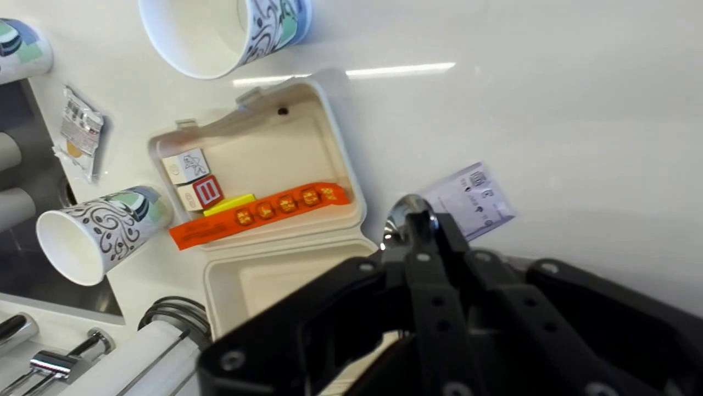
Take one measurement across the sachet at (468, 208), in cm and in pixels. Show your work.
Actual size ~ 6.2 cm
Edge pixels: (450, 175), (482, 234)
Size in the image = sqrt((482 - 450)**2 + (234 - 175)**2) = 67 px
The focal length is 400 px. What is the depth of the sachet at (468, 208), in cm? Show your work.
Depth = focal length * actual size / size in the image = 400 * 6.2 / 67 = 37.0 cm
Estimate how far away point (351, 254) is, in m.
0.414
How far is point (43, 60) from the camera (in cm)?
46.5
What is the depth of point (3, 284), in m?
1.004
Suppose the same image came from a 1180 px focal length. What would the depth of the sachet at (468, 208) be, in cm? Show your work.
Depth = focal length * actual size / size in the image = 1180 * 6.2 / 67 = 109.2 cm
